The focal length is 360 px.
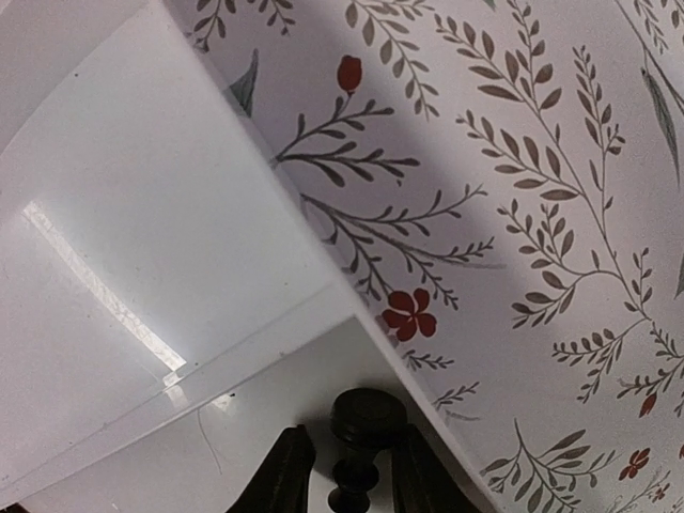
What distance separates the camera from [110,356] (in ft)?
0.299

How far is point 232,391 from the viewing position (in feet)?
0.300

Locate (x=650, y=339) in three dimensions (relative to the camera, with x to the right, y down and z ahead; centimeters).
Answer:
(10.7, 3.0, 9.3)

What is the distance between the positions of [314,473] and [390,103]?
4.10 inches

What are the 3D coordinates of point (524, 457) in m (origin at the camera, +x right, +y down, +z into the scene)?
(0.060, 0.068, 0.098)

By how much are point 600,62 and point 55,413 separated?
0.219m

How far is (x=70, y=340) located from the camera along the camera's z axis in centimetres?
9.1

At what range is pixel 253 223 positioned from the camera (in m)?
0.086

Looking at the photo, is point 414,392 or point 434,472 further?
point 414,392

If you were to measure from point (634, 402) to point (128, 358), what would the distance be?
171 millimetres

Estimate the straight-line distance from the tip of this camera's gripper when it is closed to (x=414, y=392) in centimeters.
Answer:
2.3

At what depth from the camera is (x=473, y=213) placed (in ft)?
0.290

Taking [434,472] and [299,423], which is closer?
[434,472]

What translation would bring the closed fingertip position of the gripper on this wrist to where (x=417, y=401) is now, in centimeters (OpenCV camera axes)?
(1.9, -1.2, 0.1)

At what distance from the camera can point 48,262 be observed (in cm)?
8.8

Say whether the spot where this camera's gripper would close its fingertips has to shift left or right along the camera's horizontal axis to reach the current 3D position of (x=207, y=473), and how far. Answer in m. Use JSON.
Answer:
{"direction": "left", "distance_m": 0.044}

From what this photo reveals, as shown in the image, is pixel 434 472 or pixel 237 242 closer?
pixel 434 472

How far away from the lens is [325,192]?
3.46 inches

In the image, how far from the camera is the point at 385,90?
85 millimetres

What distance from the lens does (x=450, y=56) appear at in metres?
0.083

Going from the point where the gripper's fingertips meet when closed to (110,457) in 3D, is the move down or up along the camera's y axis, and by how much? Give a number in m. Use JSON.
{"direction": "down", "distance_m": 0.019}

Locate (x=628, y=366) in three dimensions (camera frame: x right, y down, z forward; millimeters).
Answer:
(98, 39, 94)

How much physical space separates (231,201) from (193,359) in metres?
0.044

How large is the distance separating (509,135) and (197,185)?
8.1 cm

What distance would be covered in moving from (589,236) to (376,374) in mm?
72
